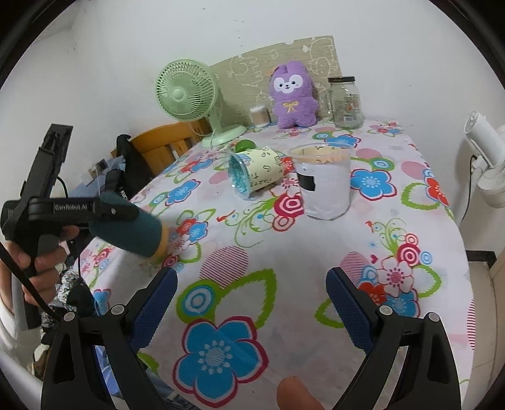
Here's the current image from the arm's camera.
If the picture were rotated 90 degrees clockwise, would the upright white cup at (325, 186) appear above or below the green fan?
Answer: below
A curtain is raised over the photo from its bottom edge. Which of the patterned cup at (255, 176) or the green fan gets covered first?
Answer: the patterned cup
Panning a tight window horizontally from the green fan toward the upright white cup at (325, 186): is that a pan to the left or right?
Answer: right
